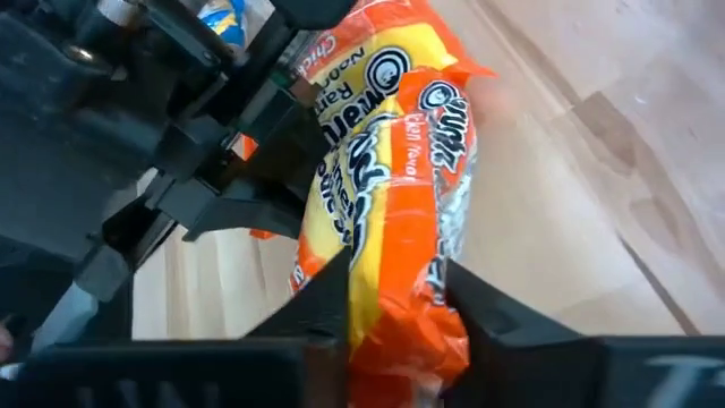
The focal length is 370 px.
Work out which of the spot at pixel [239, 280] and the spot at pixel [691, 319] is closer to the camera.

The closer one is the spot at pixel [691, 319].

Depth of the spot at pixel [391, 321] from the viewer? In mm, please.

It's roughly 70 mm from the lens.

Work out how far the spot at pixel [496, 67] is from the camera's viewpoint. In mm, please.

Roughly 163 mm.

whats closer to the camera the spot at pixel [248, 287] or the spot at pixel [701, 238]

It looks like the spot at pixel [701, 238] is nearer.

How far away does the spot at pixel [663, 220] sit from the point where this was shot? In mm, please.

The spot at pixel [663, 220] sits about 114 mm away.

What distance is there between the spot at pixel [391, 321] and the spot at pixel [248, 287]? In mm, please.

Roughly 186 mm.

